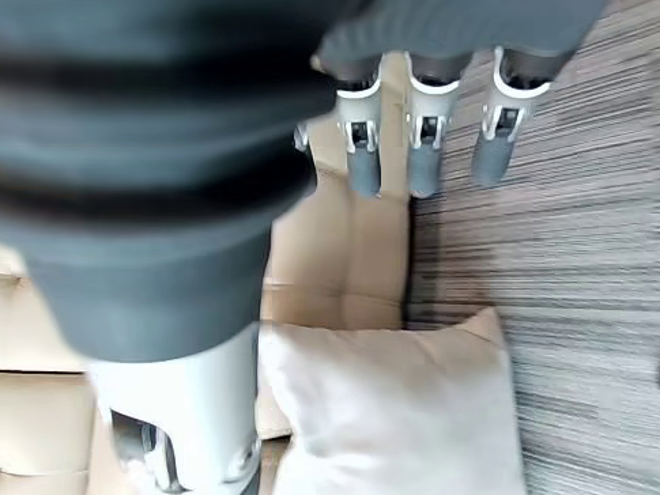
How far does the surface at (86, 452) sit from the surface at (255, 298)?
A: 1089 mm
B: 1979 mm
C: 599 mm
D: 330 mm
A

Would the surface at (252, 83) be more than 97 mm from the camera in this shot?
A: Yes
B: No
B

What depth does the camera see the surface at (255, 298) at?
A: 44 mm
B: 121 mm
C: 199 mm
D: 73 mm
D

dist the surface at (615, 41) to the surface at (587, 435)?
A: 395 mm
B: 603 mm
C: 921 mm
B

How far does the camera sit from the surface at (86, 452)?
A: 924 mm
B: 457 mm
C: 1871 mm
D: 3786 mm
A

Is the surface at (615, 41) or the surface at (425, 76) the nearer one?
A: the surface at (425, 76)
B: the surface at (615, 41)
A

